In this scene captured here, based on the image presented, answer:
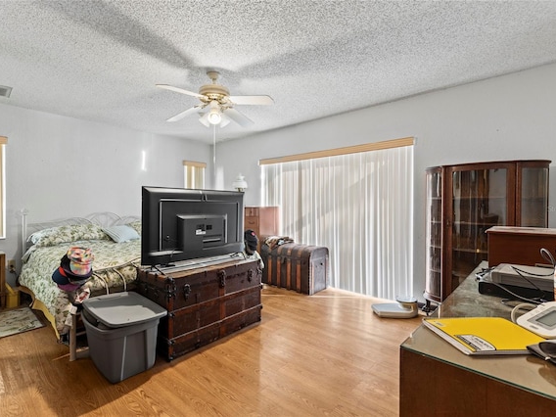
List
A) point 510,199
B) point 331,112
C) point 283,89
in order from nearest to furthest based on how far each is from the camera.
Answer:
point 510,199 < point 283,89 < point 331,112

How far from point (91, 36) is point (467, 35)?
9.27ft

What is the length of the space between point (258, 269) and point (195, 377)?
1.18m

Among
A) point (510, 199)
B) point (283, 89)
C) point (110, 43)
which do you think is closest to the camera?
point (110, 43)

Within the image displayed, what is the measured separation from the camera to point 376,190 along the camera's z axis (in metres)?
3.80

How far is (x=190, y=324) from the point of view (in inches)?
94.5

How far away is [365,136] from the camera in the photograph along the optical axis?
386 centimetres

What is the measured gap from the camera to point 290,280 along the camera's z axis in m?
4.13

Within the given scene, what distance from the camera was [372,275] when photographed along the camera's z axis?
3842 mm

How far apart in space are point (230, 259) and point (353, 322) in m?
1.45

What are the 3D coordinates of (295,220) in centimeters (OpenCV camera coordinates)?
(27, 20, 472)

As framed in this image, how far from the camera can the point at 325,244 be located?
171 inches

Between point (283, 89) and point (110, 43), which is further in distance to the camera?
point (283, 89)

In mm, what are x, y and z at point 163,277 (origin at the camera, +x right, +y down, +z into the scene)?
(-913, 551, 2269)

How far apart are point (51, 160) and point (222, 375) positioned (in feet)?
12.7

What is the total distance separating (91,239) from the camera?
12.9 ft

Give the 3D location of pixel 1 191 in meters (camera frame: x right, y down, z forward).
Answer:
(-3.54, -0.22, 3.57)

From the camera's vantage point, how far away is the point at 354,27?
208 centimetres

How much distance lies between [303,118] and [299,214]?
4.86 ft

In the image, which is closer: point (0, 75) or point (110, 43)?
point (110, 43)

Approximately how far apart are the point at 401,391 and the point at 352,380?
1364 mm

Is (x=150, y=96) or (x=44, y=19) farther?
(x=150, y=96)

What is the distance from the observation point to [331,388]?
6.46ft
